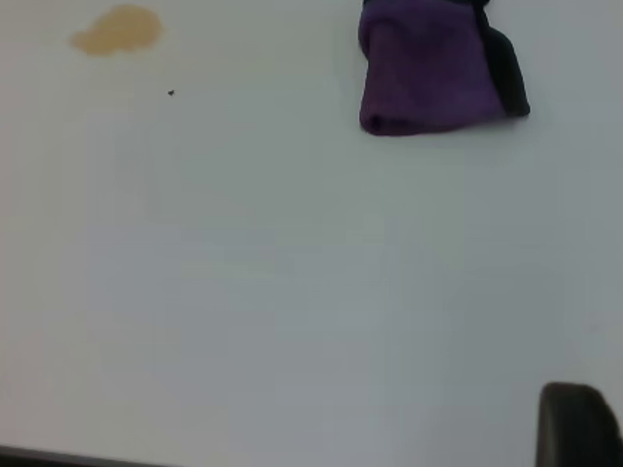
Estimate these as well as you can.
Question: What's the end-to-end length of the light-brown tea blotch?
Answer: 6.1 centimeters, roughly.

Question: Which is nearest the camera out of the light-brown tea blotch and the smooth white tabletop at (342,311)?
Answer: That would be the smooth white tabletop.

